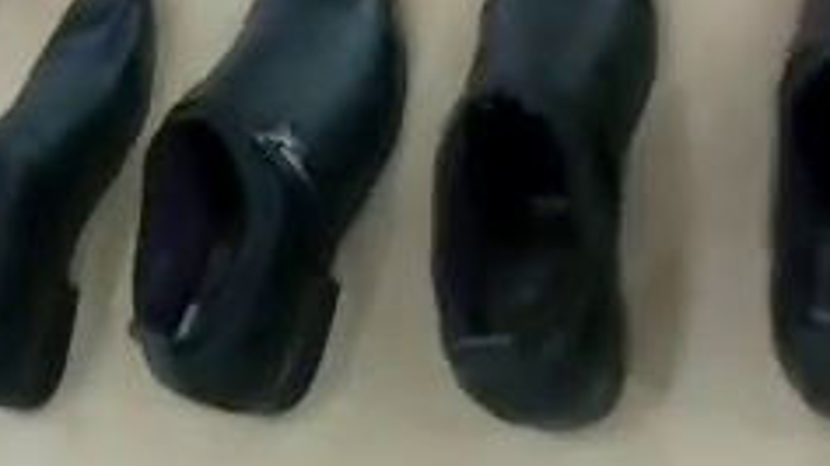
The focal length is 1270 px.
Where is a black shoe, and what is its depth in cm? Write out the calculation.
Pixel: (264, 166)
Edge pixels: (166, 119), (368, 189)
Size in the image = sqrt((368 - 166)**2 + (189 - 119)**2) = 214 px
Real size ~ 10.3 cm
Depth = focal length * real size / size in the image = 1270 * 10.3 / 214 = 61.1 cm
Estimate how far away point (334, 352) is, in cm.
61.8
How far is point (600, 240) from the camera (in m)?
0.496
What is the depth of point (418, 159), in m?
0.629
